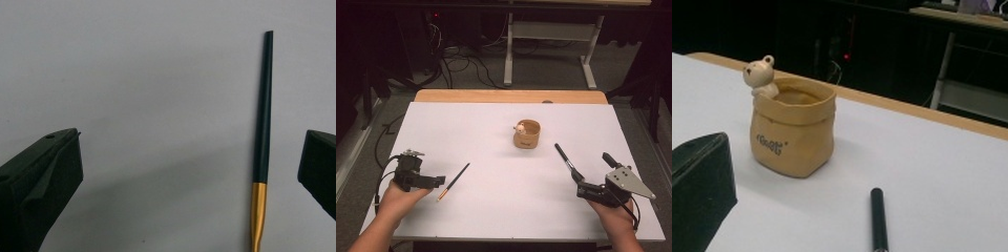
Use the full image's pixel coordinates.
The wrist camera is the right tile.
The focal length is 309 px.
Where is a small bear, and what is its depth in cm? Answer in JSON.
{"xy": [759, 74], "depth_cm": 26.7}
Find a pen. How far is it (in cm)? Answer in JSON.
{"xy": [881, 242], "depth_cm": 22.2}
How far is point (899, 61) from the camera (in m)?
1.711
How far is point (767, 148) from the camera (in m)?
0.287
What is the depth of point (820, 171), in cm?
30.9
